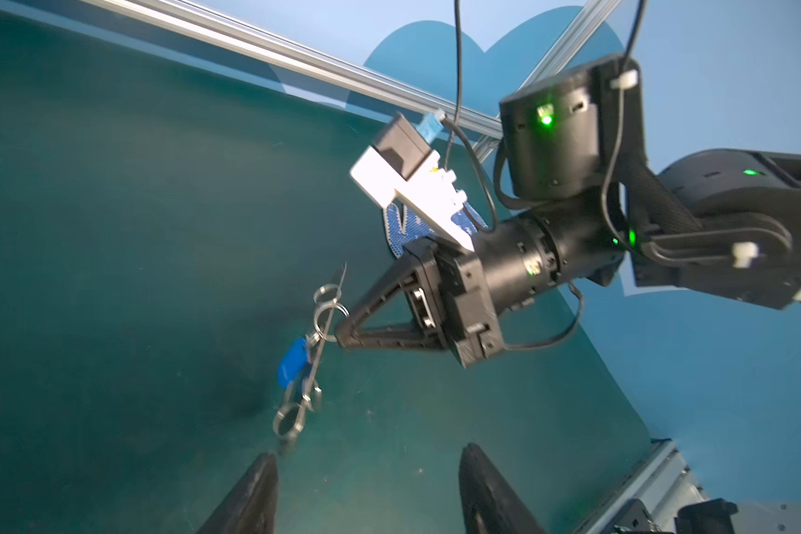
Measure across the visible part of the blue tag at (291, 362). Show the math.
Actual size ≈ 3.4 cm
Edges: (277, 379), (307, 345)
Size in pixels = √((307 - 277)² + (379 - 345)²) = 45 px
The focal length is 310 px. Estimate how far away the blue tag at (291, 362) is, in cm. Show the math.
Depth = focal length × actual size / size in pixels = 310 × 3.4 / 45 = 23.4 cm
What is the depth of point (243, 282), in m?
0.338
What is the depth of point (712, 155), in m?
0.192
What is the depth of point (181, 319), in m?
0.293
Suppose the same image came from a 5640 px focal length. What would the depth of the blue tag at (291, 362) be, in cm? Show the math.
Depth = focal length × actual size / size in pixels = 5640 × 3.4 / 45 = 426.1 cm
